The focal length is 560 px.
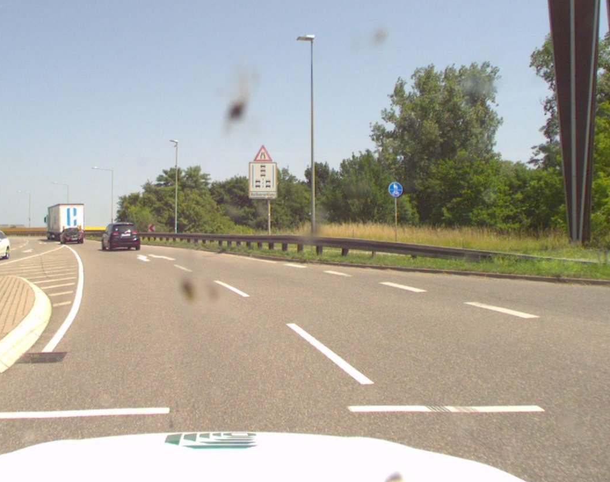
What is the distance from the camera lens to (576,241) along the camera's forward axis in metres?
24.6

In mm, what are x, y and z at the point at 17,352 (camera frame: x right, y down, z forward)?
(-3318, 1278, 6018)

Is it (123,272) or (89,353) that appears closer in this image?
(89,353)

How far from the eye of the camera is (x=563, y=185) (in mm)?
25821

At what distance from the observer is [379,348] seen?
667 centimetres

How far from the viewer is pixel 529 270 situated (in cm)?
1318

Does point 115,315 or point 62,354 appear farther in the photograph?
point 115,315

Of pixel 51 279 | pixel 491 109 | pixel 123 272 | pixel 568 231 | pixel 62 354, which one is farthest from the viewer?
pixel 491 109

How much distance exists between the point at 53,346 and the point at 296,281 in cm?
702

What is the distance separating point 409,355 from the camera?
20.6 feet

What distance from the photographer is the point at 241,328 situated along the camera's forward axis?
7793 mm

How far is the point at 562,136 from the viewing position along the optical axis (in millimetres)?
25368

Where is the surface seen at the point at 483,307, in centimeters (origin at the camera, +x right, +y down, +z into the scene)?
(264, 100, 947)

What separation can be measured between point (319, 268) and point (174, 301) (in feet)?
21.1

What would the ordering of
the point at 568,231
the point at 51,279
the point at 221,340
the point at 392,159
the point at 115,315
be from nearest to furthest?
the point at 221,340 → the point at 115,315 → the point at 51,279 → the point at 568,231 → the point at 392,159

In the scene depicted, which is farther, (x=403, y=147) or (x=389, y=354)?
(x=403, y=147)

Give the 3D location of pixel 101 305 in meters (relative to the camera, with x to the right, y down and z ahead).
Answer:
(-3.76, 1.17, 9.83)

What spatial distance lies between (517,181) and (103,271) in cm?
5780

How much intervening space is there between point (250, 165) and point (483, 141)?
6251 cm

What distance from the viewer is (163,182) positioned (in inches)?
2803

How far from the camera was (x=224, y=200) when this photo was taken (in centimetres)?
6670

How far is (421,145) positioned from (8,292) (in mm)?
69958

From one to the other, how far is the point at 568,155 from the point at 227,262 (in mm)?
15152
